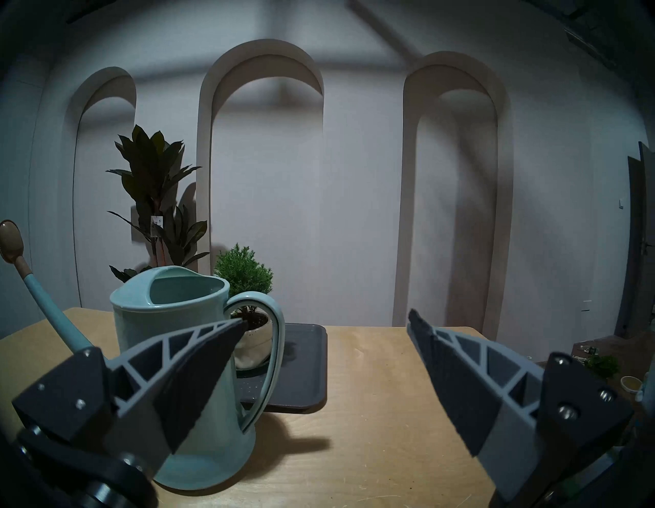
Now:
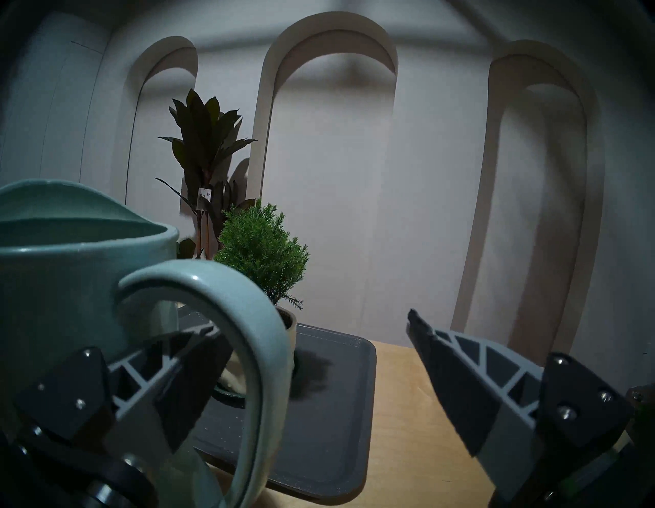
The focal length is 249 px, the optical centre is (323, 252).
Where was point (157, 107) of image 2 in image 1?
[98, 138]
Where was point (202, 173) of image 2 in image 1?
[152, 202]
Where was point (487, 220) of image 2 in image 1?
[412, 216]
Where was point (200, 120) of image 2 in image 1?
[147, 153]
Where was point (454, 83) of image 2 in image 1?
[373, 102]
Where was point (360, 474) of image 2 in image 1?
[322, 396]
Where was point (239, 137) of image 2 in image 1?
[183, 164]
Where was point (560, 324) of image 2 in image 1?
[488, 294]
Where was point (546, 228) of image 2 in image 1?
[464, 216]
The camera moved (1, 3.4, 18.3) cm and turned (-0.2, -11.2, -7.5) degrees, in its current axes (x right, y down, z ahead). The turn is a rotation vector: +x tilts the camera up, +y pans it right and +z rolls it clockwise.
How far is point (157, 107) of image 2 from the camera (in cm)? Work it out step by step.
Same point in image 1: (98, 138)
Lens distortion: too large to triangulate
Depth ≈ 178.2 cm
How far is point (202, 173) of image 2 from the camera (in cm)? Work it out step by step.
Same point in image 1: (152, 202)
Lens distortion: too large to triangulate
Depth ≈ 134.5 cm
